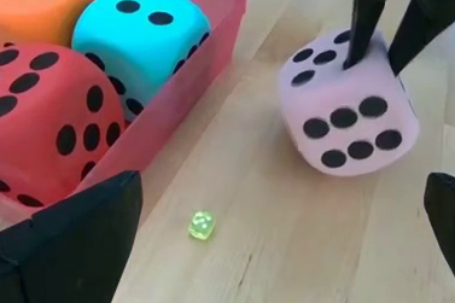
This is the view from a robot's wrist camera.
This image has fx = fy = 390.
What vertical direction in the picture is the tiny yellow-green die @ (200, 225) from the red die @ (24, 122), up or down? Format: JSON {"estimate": "down"}
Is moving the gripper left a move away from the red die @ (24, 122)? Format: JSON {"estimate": false}
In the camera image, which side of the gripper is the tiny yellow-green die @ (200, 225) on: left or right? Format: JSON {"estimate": "left"}
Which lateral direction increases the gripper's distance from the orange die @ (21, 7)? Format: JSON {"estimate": "right"}
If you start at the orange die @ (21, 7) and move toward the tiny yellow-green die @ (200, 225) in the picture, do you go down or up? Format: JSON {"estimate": "down"}
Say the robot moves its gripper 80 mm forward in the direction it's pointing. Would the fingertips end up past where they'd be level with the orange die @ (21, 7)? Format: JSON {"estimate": false}
